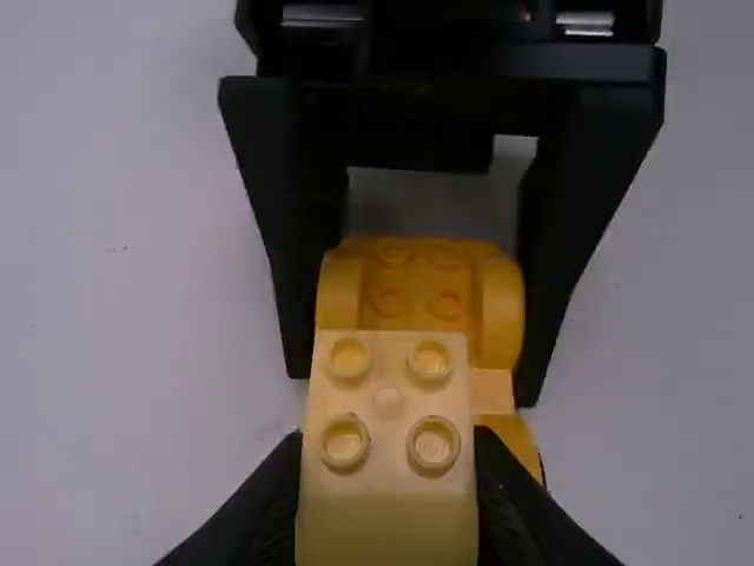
Wrist camera up/down from the tool axis toward the pale yellow two-by-two block at (x=389, y=395)	Up.
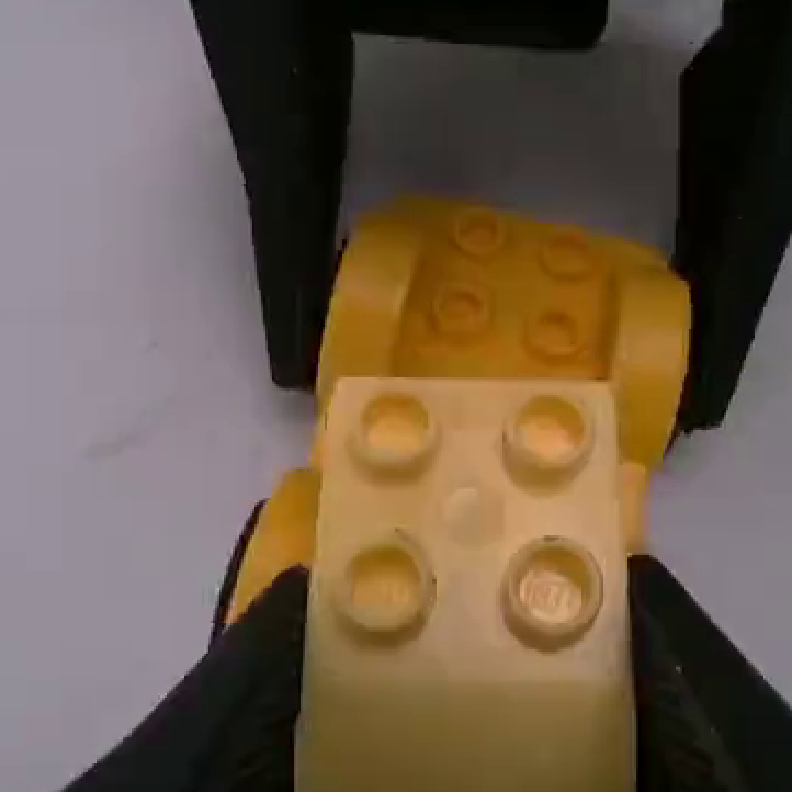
Wrist camera up/down from the tool axis toward the pale yellow block at (x=470, y=521)	Up.
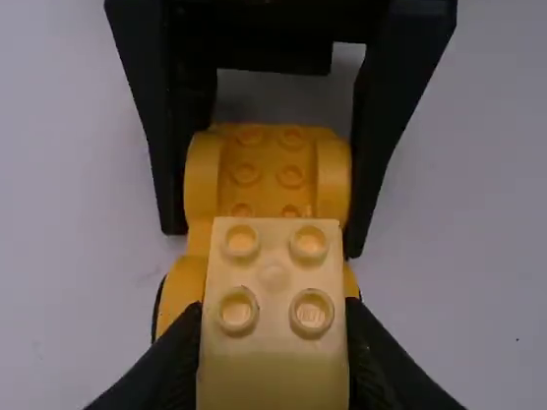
Wrist camera up/down from the tool axis toward the pale yellow block at (x=274, y=271)	Up.
